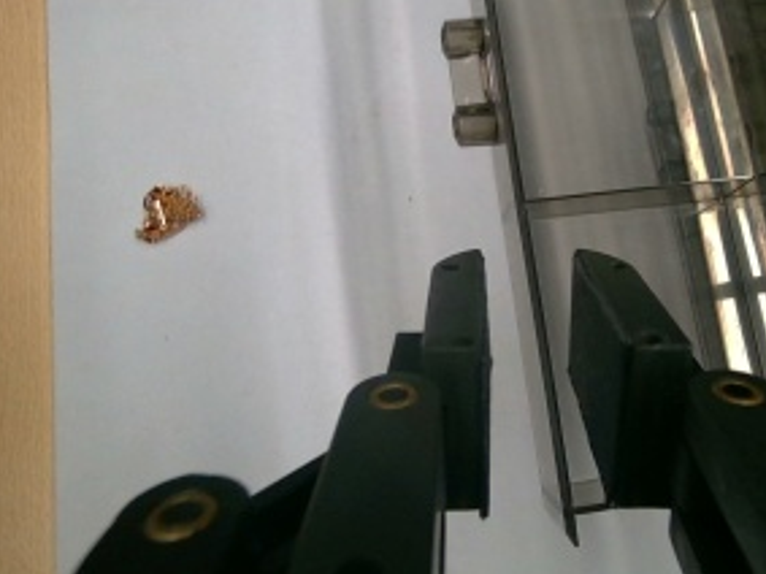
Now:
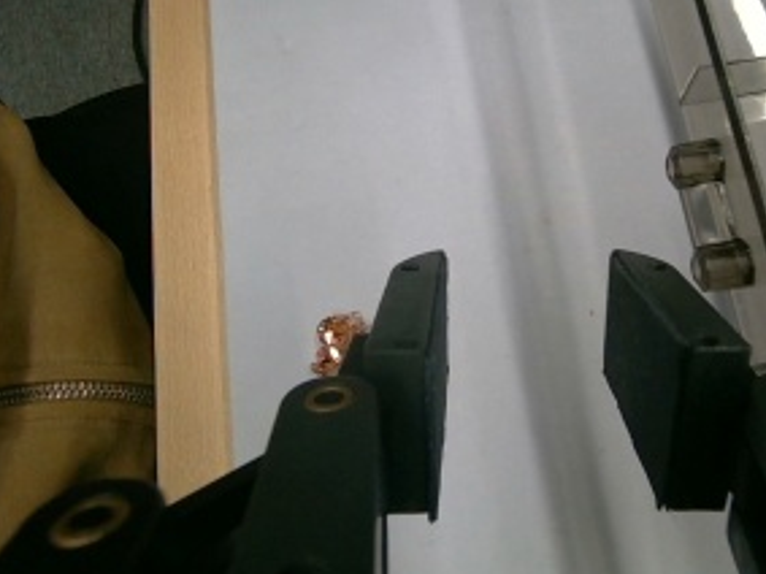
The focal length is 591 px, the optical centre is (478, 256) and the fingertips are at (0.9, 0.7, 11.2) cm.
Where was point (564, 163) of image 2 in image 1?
[396, 64]
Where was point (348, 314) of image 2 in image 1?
[178, 186]
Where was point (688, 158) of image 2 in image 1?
[456, 32]
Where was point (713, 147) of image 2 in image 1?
[479, 24]
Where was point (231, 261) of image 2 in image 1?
[58, 132]
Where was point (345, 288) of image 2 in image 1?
[175, 162]
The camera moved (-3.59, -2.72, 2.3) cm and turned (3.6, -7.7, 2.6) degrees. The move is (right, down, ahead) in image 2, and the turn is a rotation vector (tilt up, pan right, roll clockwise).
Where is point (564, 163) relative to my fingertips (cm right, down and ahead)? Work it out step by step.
Same point in image 1: (396, 64)
Lens distortion: small
Corrected for the turn = (396, 64) rotated by (-3.6, 7.7, -2.6) degrees = (469, 108)
Disparity in x = 469 - 564 = -95 px
Pixels from centre = 469 - 478 = -9 px
Depth = (focal length * move right - pixels from centre * move ahead) / disparity = (591 * (-3.59) - (-9) * 2.3) / (-95) = (-2121.69 - (-20.7)) / (-95) = -2100.99 / (-95) = 22.1 cm
Right of the camera = (x - centre x) * depth / focal length = (564 - 478) * 22.1 / 591 = 3.2 cm
Down from the camera = (y - centre y) * depth / focal length = (163 - 256) * 22.1 / 591 = -3.5 cm
From the fingertips = (right, down, depth) - fingertips = (3.2, -3.5, 22.1) - (0.9, 0.7, 11.2) = (2.3, -4.2, 10.9) cm
Is that point where the fingertips would close? no
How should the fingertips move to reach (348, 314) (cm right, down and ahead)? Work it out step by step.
Same point in image 1: (178, 186)
Lens distortion: small
Corrected for the turn = (178, 186) rotated by (-3.6, 7.7, -2.6) degrees = (271, 237)
Disparity in x = 271 - 348 = -77 px
Pixels from centre = 271 - 478 = -207 px
Depth = (focal length * move right - pixels from centre * move ahead) / disparity = (591 * (-3.59) - (-207) * 2.3) / (-77) = (-2121.69 - (-476.1)) / (-77) = -1645.59 / (-77) = 21.4 cm
Right of the camera = (x - centre x) * depth / focal length = (348 - 478) * 21.4 / 591 = -4.7 cm
Down from the camera = (y - centre y) * depth / focal length = (314 - 256) * 21.4 / 591 = 2.1 cm
From the fingertips = (right, down, depth) - fingertips = (-4.7, 2.1, 21.4) - (0.9, 0.7, 11.2) = (-5.6, 1.4, 10.2) cm
Is that point where the fingertips would close? no
